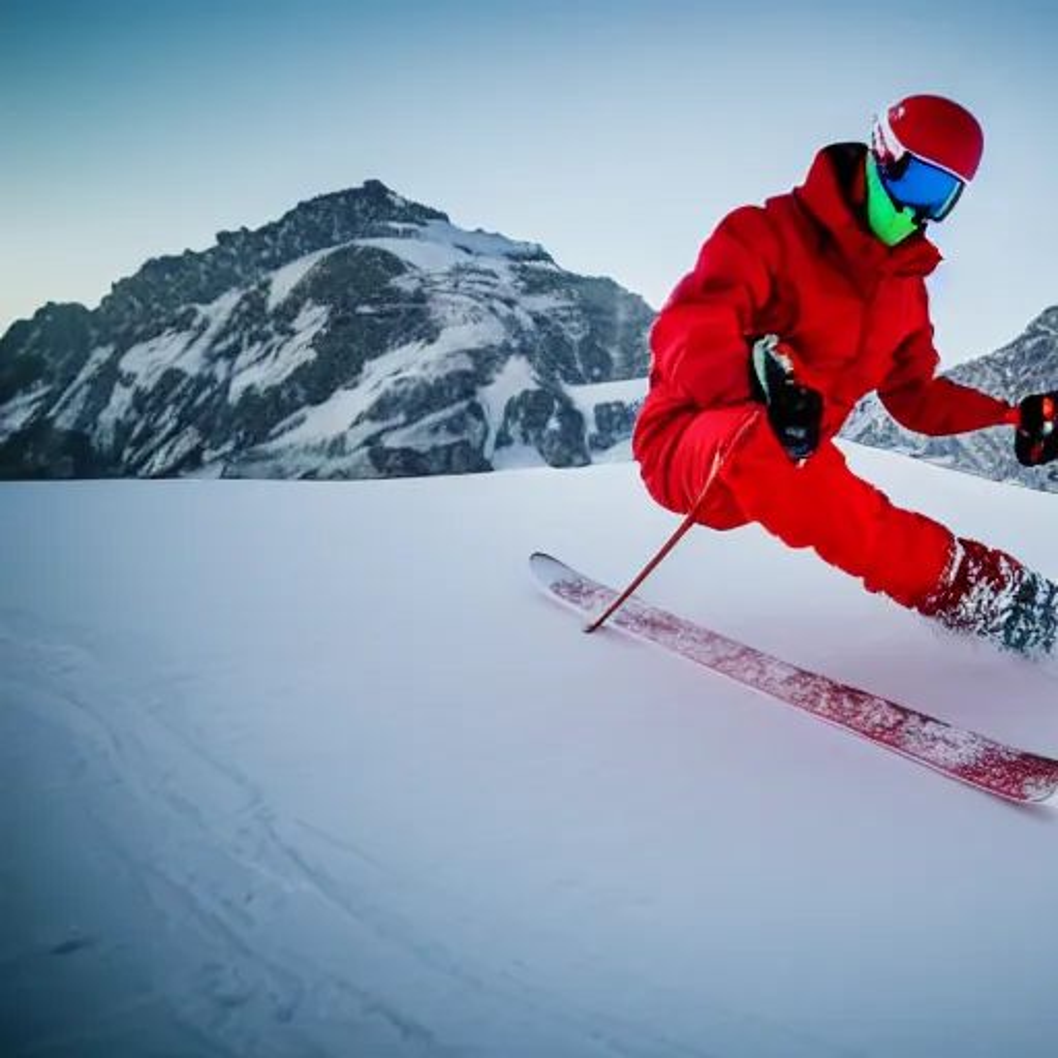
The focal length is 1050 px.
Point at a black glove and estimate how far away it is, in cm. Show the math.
Location: (786, 397)
Edge pixels: (759, 339), (808, 455)
Apparent size = sqrt((808 - 759)**2 + (455 - 339)**2) = 126 px
True size ~ 22.8 cm
Depth = focal length * true size / apparent size = 1050 * 22.8 / 126 = 190.0 cm
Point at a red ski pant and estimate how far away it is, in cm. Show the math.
Location: (804, 503)
Edge pixels: (672, 449), (945, 569)
Apparent size = sqrt((945 - 672)**2 + (569 - 449)**2) = 298 px
True size ~ 59.8 cm
Depth = focal length * true size / apparent size = 1050 * 59.8 / 298 = 210.7 cm
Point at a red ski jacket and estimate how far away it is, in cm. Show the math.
Location: (811, 315)
Edge pixels: (654, 335), (926, 302)
Apparent size = sqrt((926 - 654)**2 + (335 - 302)**2) = 274 px
True size ~ 59.4 cm
Depth = focal length * true size / apparent size = 1050 * 59.4 / 274 = 227.6 cm
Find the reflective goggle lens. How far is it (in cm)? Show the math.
Location: (922, 187)
Edge pixels: (883, 168), (955, 201)
Apparent size = sqrt((955 - 883)**2 + (201 - 168)**2) = 79 px
True size ~ 15.8 cm
Depth = focal length * true size / apparent size = 1050 * 15.8 / 79 = 210.0 cm
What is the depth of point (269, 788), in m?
1.646
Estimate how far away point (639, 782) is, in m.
1.713
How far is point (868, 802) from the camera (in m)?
1.665
